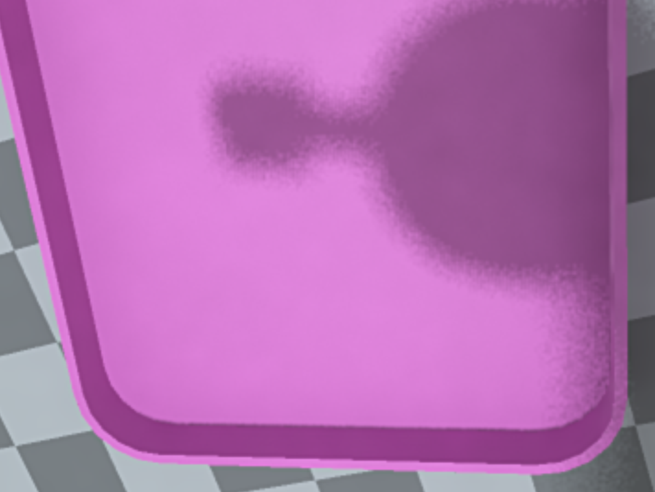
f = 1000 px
Query: How far is the tray seen at <326, 177> from where the picture was taken in cm? Roughly is fine. Return JSON.
Result: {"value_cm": 26}
Query: distance from camera to the surface at <149, 293> in cm? Roughly is fine. Return JSON.
Result: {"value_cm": 28}
Query: Tell me the distance from the viewpoint to the surface at <328, 159>. (in cm) Roughly is fine. Return JSON.
Result: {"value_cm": 26}
Query: What's the as-the-crow-flies distance from the tray seen at <326, 177> to the surface at <252, 212> in cm? Roughly is fine. Return JSON.
Result: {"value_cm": 2}
